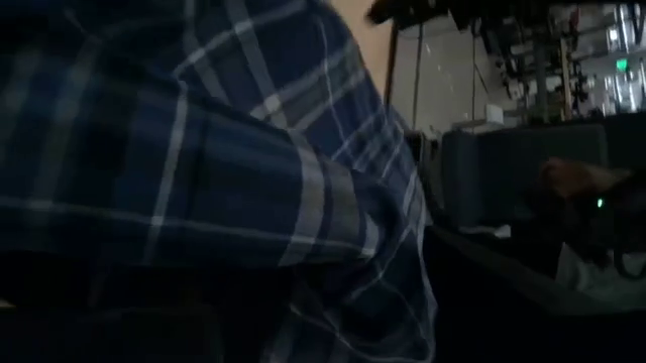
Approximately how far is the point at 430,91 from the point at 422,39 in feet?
1.477

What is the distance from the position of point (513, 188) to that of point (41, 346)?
75.32 inches

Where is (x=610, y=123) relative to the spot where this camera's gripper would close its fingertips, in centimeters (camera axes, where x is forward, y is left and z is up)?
(140.8, -132.8, 30.8)

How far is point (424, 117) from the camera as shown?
8.908ft

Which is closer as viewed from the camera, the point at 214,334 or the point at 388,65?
the point at 214,334

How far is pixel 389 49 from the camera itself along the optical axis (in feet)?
1.384

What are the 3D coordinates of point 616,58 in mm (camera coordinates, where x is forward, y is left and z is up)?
(3855, -3467, 1503)

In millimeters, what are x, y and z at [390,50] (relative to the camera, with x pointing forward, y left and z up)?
(424, -85, 175)

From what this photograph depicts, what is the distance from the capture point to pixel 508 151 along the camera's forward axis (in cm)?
171.7

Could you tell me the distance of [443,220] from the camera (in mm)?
1715

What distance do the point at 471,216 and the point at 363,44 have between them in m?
1.523

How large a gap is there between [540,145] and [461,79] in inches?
92.37

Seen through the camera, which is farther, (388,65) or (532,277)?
(388,65)

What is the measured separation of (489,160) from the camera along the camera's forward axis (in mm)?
1760

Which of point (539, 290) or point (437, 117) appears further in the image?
point (437, 117)

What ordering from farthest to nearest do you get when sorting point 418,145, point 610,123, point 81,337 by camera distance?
point 610,123
point 418,145
point 81,337

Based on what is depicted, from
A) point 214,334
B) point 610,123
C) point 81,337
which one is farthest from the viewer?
point 610,123

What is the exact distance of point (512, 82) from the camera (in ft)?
15.254

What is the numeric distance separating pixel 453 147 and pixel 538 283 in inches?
68.27

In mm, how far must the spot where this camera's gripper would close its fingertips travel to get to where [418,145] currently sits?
255

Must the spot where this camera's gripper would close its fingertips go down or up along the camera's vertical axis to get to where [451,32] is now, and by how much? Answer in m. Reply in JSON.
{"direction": "up", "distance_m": 1.683}

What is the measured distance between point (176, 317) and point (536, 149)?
1.952 m

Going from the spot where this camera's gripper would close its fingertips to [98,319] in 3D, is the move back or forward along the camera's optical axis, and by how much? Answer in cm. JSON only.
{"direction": "back", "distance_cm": 7.5}

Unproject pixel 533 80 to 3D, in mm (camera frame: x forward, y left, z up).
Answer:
(4488, -2888, 1456)

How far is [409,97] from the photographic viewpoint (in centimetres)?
251.8

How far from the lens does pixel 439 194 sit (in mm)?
1675

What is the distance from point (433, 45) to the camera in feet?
9.979
